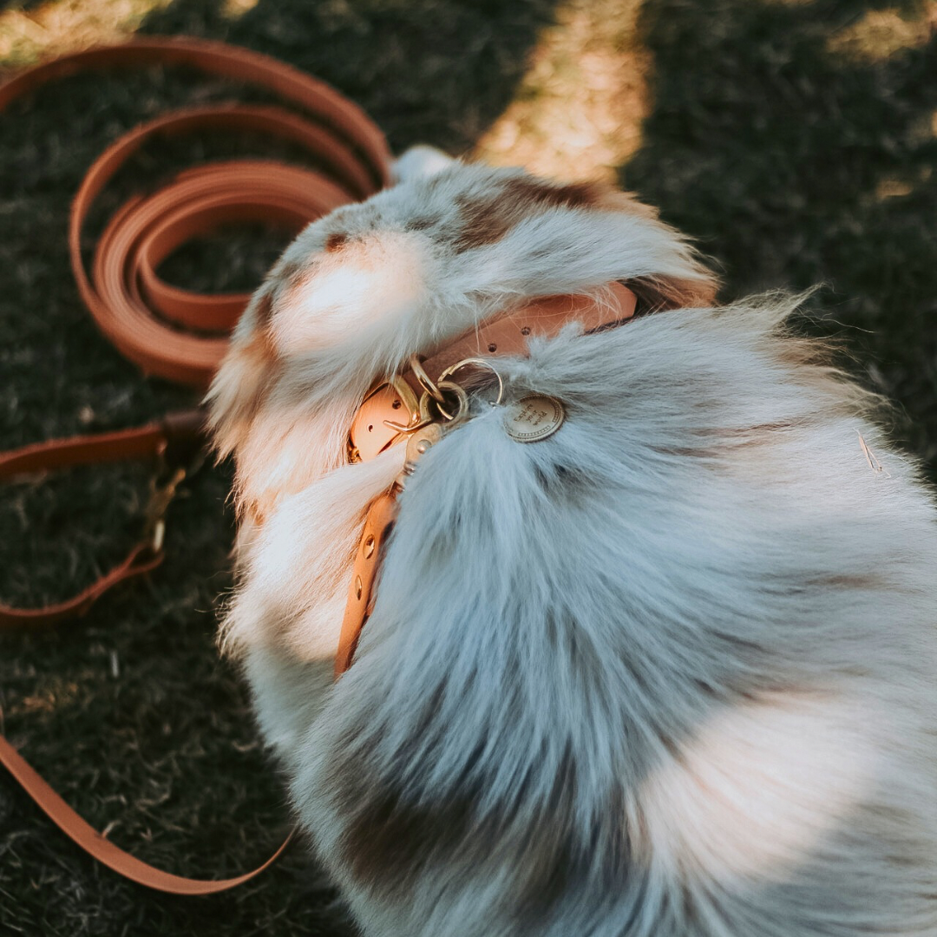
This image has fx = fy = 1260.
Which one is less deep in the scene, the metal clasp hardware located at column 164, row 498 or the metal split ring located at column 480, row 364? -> The metal split ring is closer.
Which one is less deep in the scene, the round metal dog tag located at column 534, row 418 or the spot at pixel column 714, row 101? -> The round metal dog tag located at column 534, row 418 is closer.
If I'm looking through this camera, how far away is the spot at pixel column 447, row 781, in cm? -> 51.8 cm.
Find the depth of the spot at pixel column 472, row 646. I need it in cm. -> Looks like 52.4 cm.
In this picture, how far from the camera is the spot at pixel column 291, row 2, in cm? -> Looks like 109.8 cm.
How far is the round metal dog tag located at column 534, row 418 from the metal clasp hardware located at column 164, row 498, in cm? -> I'd say 35.8 cm.
